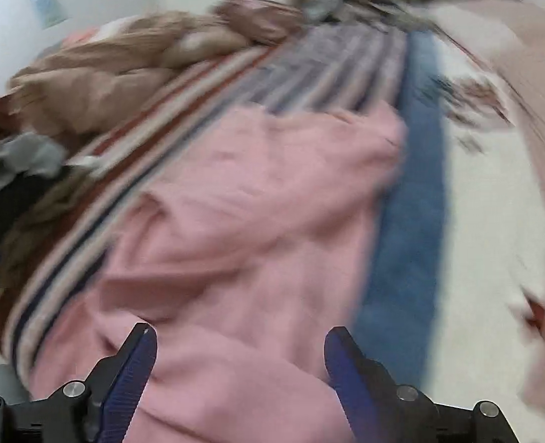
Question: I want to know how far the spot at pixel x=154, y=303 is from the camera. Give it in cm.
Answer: About 21.6 centimetres.

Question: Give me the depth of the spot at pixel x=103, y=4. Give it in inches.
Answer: About 82.1 inches.

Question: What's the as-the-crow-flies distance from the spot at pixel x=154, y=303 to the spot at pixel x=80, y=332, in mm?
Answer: About 93 millimetres.

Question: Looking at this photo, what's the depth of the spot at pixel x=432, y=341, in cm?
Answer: About 17.8 centimetres.

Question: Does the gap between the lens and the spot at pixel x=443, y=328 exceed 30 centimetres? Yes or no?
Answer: No.

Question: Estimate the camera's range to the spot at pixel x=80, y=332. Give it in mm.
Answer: About 227 millimetres.

